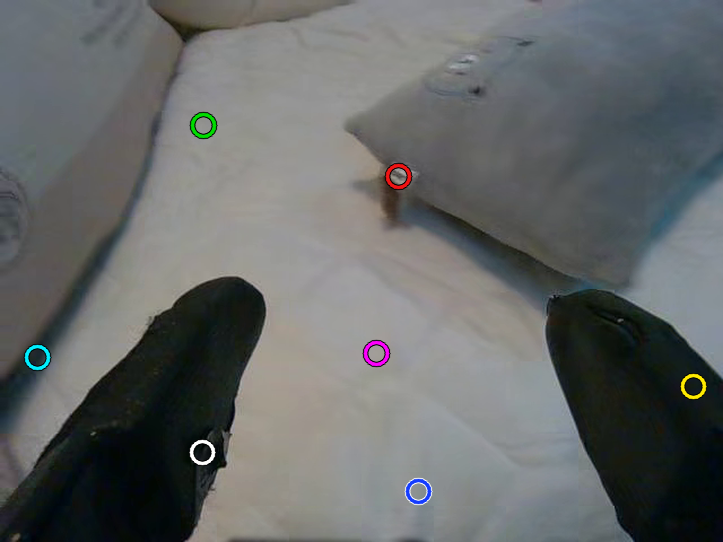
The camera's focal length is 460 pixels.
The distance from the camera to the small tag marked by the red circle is 0.380 metres.
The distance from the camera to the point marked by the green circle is 0.641 metres.
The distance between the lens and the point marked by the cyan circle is 0.354 metres.
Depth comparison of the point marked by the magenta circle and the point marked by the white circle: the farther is the point marked by the magenta circle.
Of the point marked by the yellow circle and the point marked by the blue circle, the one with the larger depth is the point marked by the blue circle.
